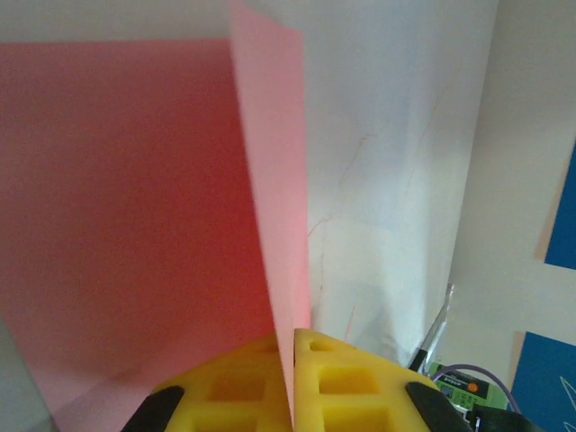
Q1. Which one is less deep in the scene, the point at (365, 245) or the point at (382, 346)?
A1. point at (365, 245)

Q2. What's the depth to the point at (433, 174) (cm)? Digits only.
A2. 33.3

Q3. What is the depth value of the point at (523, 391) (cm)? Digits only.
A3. 62.1

